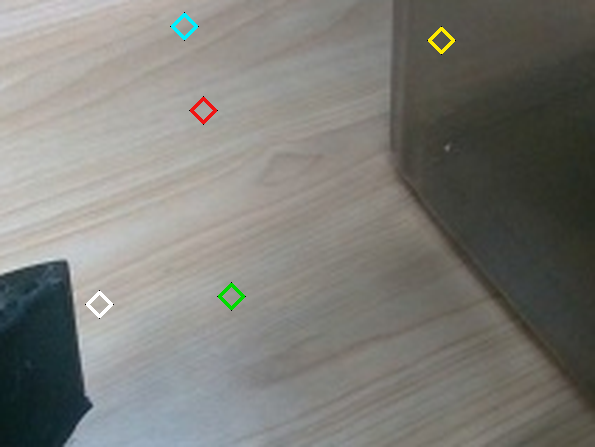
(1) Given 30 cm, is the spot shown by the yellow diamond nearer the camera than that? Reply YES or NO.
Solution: YES
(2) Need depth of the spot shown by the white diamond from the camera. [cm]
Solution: ~15.9 cm
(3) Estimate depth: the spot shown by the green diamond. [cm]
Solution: ~16.0 cm
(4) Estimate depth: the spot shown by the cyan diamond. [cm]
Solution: ~23.4 cm
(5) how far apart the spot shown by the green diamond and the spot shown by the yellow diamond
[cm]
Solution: ~8.1 cm
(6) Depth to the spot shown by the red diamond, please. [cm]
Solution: ~20.5 cm
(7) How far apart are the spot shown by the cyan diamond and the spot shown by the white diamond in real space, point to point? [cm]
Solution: ~12.0 cm
